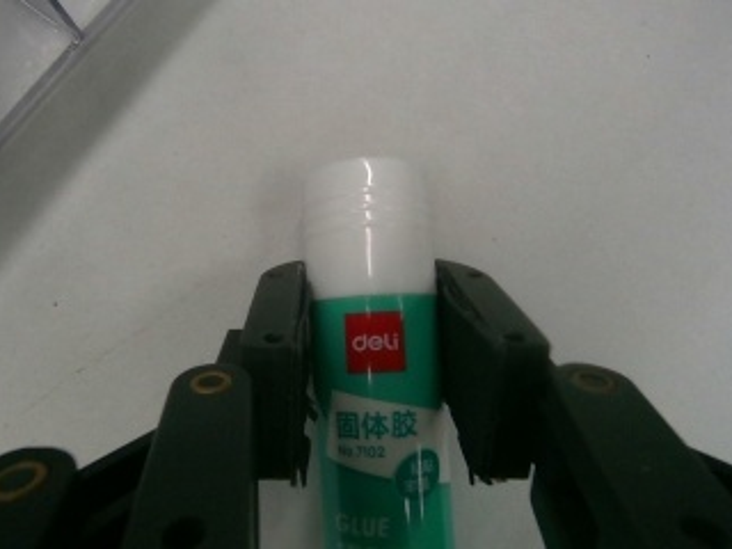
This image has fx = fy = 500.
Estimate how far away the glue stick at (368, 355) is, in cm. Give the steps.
Actual size ≈ 1.9 cm
Opposite edges: (316, 359), (435, 351)
Size in the image = sqrt((435 - 316)^2 + (359 - 351)^2) = 119 px
Distance = focal length * actual size / size in the image = 500 * 1.9 / 119 = 8.0 cm
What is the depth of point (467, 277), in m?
0.086
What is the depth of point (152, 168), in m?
0.116
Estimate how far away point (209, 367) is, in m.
0.070
